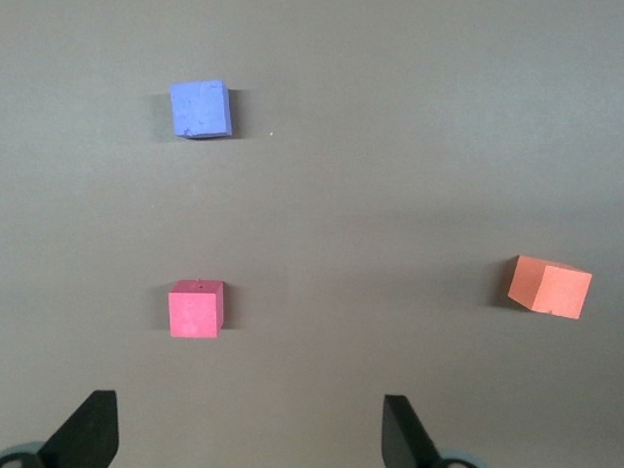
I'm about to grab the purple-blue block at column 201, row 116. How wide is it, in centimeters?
I'd estimate 6.7 cm.
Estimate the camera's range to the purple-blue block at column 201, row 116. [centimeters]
That's 52.0 cm.
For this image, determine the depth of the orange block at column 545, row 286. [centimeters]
55.2 cm or so.
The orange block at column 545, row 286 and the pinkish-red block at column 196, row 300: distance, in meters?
It comes to 0.431 m.
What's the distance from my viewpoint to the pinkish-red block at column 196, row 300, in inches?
Maybe 22.0 in.
